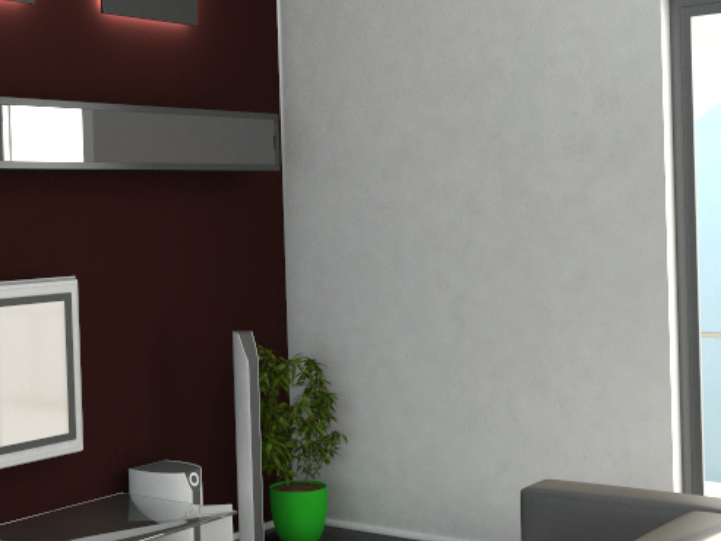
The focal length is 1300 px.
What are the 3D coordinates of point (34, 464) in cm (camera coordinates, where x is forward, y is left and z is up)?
(588, 149, -89)

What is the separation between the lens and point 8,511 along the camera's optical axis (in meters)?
5.76

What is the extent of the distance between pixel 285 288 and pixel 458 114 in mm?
1476

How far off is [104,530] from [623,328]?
8.49 ft

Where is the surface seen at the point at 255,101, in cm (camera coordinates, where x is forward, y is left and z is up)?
(717, 59, 94)

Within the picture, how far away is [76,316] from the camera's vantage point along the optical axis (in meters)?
5.84

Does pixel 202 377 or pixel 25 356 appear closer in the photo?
pixel 25 356

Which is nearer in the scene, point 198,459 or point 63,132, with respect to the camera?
point 63,132

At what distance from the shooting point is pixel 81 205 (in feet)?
20.0

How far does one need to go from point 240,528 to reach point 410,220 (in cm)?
183

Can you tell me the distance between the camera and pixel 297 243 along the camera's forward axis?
24.1 feet

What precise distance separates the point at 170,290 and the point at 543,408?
1966 millimetres

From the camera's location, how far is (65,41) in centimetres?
602

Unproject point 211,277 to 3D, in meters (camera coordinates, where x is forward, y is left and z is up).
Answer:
(6.88, 0.80, -0.04)

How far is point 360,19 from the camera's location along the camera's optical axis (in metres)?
7.01

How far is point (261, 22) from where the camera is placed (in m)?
7.21

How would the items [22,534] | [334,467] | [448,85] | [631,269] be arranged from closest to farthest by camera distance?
[22,534]
[631,269]
[448,85]
[334,467]

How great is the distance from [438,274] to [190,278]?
129 centimetres

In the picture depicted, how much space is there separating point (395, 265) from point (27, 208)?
207 centimetres

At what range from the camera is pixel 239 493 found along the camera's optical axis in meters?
6.51

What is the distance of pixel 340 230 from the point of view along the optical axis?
7168 millimetres

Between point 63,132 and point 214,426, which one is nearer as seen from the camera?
point 63,132

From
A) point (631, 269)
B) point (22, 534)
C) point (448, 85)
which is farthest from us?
point (448, 85)
